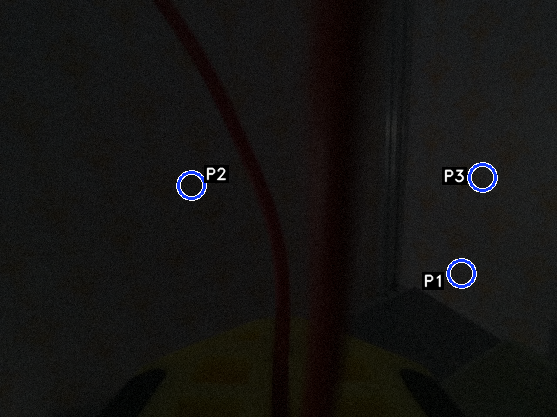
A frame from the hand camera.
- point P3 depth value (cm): 57.7
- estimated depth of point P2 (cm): 54.6
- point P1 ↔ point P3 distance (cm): 19.8
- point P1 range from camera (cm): 65.9
